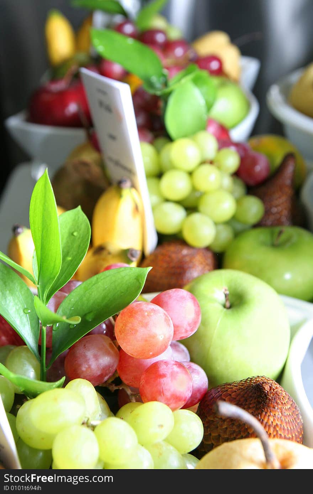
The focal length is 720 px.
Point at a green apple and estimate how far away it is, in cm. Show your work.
Position in the image: (238, 327)
Edges: (221, 269), (251, 376)
Span in pixels = √((251 - 221)² + (376 - 269)²) = 111 px
Real span ≈ 6.5 cm
Distance = focal length × real span / span in pixels = 720 × 6.5 / 111 = 42.2 cm
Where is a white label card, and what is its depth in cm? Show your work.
Position in the image: (120, 140)
Edges: (97, 74), (154, 248)
Span in pixels = √((154 - 97)² + (248 - 74)²) = 183 px
Real span ≈ 12.7 cm
Distance = focal length × real span / span in pixels = 720 × 12.7 / 183 = 50.0 cm
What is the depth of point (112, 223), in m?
0.507
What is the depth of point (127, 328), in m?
0.354
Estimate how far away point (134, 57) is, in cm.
57.0
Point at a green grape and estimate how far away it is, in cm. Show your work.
Position in the image: (57, 410)
Edges: (30, 417), (84, 403)
Span in pixels = √((84 - 30)² + (417 - 403)²) = 56 px
Real span ≈ 2.5 cm
Distance = focal length × real span / span in pixels = 720 × 2.5 / 56 = 32.1 cm
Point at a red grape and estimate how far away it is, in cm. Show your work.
Position in the image: (144, 330)
Edges: (117, 316), (169, 343)
Span in pixels = √((169 - 117)² + (343 - 316)²) = 59 px
Real span ≈ 2.9 cm
Distance = focal length × real span / span in pixels = 720 × 2.9 / 59 = 35.4 cm
